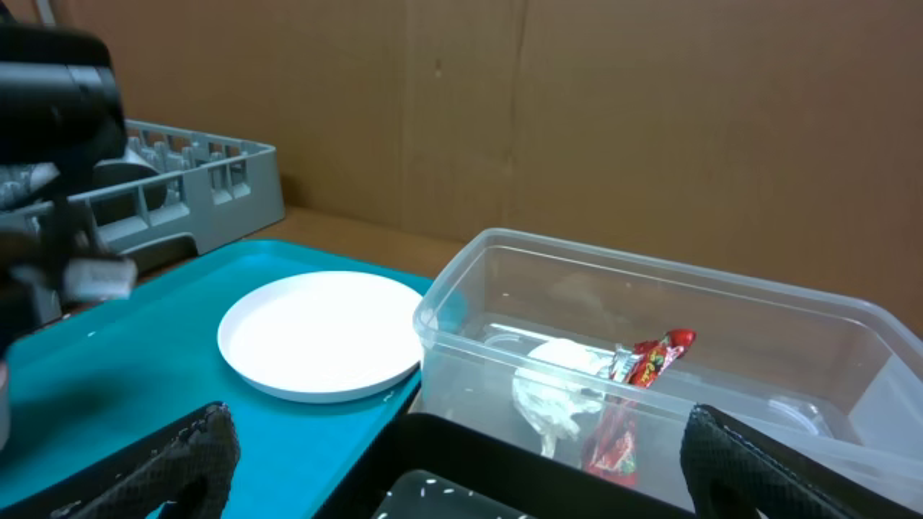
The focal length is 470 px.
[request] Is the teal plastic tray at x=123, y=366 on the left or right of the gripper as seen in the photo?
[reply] left
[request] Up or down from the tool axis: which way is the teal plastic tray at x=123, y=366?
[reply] down
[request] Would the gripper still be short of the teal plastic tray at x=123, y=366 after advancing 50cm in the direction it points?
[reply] no
